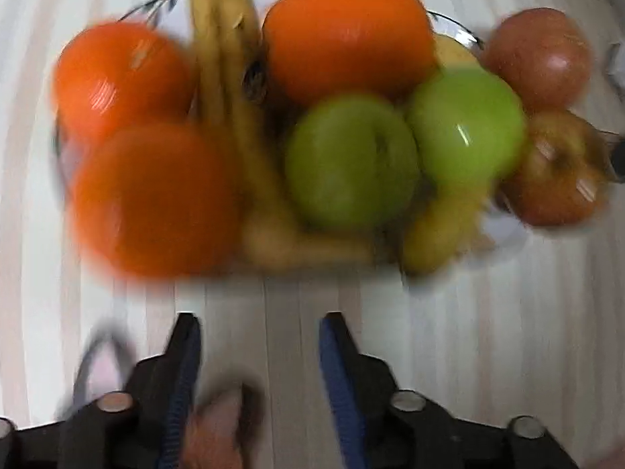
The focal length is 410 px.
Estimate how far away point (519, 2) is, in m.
0.29
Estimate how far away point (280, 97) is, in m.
0.19
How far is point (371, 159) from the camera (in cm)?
14.6
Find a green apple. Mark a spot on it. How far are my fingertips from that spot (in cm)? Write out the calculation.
Where the fingertips would meet: pixel (256, 322), depth ≈ 13.1 cm
Green apple: pixel (353, 174), depth ≈ 14.8 cm
Ahead = object depth - fingertip depth = 14.8 - 13.1 = 1.7 cm
Right of the fingertips ≈ 3.5 cm
Down from the fingertips ≈ -5.0 cm
Straight-line distance = √(ahead² + right² + down²) = √(1.7² + 3.5² + (-5.0)²) = 6.3 cm
